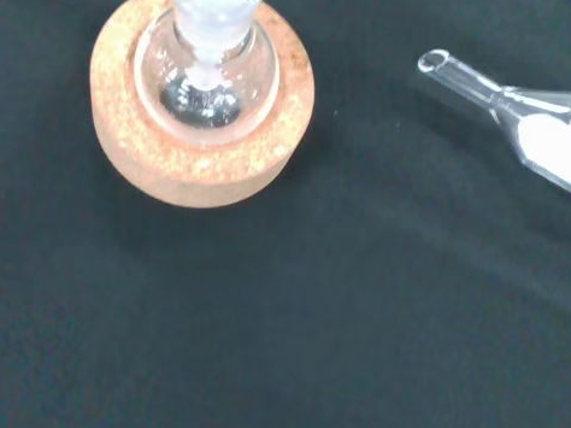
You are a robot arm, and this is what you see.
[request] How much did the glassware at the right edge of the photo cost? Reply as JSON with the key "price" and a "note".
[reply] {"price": null, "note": "The photo can't tell what the glassware cost."}
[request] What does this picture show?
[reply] A clear rounded glass vessel sits in a tan cork-like ring on a dark surface, with another piece of glassware with a narrow tube and something white in it lying at the right edge.
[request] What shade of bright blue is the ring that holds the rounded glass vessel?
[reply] The ring isn't blue; it is a tan-orange, cork-like colour.
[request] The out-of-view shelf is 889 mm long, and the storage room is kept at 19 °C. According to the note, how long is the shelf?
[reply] The shelf is 889 mm long.
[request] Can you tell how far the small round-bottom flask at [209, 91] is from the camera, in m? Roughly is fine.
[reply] 0.25 metres
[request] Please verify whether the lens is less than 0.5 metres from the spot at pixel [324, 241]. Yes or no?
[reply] Yes
